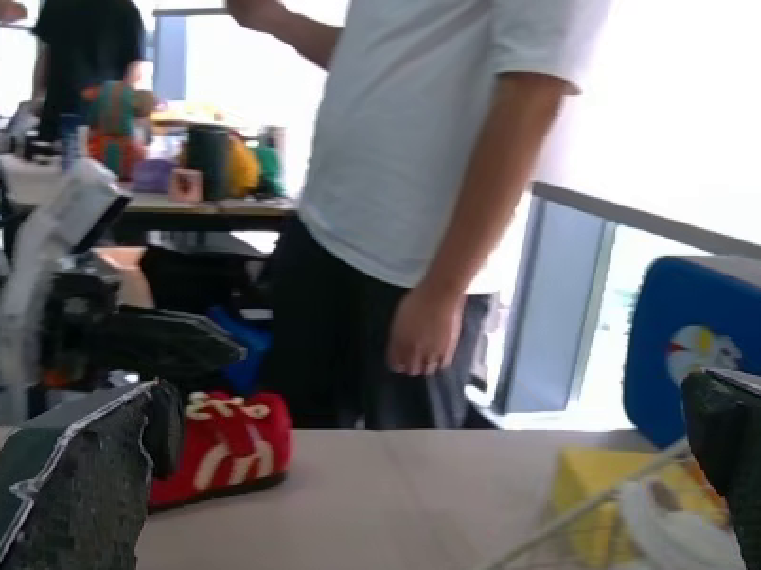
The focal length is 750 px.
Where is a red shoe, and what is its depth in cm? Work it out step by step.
Pixel: (237, 440)
Edges: (219, 392), (219, 497)
Size in pixels = 497 - 392 = 105 px
Physical size ~ 8.1 cm
Distance from the camera = focal length * physical size / size in pixels = 750 * 8.1 / 105 = 57.9 cm
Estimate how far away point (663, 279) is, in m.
0.724
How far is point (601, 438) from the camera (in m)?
0.714
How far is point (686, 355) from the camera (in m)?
0.687
